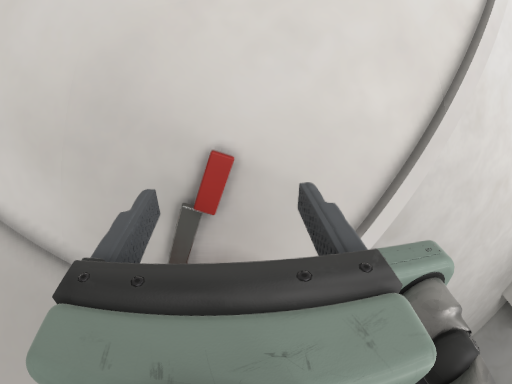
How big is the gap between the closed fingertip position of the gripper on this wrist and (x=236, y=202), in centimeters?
8.0

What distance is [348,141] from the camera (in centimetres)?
22.4

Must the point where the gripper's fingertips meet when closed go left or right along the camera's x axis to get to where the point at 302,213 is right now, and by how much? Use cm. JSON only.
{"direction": "right", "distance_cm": 4.8}

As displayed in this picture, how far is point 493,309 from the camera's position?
2683mm

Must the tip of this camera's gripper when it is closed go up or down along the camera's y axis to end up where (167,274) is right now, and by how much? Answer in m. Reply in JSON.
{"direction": "down", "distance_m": 0.021}

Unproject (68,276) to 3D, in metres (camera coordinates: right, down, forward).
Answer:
(-0.063, 0.029, 0.064)

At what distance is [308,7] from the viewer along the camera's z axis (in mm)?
166

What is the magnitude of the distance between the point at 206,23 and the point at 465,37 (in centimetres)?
28.5

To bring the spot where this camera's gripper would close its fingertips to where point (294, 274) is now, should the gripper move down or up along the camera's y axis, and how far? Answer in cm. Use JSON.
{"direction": "down", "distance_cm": 2.0}

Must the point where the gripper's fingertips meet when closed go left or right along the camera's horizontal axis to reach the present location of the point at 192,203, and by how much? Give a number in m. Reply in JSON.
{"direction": "left", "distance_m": 0.044}

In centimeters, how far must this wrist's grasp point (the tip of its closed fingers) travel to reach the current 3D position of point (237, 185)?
7.2

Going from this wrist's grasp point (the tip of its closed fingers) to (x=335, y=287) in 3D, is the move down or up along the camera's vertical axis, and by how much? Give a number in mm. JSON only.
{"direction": "down", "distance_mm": 23}

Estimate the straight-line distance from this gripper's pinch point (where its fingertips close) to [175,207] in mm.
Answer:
99

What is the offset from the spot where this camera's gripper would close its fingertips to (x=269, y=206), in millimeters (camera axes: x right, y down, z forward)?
(32, 10, 85)

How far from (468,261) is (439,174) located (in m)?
1.306

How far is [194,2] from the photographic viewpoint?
0.516 ft

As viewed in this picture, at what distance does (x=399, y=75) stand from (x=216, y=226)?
241 mm

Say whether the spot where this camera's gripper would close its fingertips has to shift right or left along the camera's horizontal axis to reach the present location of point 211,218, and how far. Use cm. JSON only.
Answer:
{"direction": "left", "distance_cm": 2.6}

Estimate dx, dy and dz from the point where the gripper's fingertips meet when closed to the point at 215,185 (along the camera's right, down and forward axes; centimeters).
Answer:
(-1.8, -1.0, 5.9)

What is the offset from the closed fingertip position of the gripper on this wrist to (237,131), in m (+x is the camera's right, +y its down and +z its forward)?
(0.003, -0.057, 0.049)
